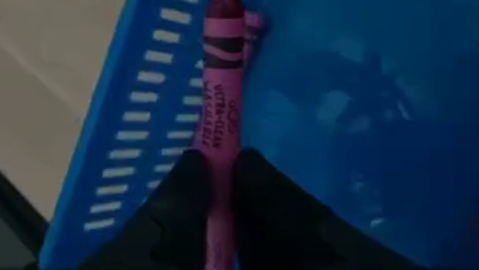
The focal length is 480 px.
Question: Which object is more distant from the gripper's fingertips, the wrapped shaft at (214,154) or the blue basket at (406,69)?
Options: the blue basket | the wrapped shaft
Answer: the blue basket

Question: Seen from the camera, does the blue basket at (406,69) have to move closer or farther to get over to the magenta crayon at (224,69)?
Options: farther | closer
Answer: closer

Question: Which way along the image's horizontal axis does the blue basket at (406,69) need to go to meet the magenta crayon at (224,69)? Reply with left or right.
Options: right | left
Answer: left

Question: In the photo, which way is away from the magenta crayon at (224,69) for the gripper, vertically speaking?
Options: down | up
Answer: down

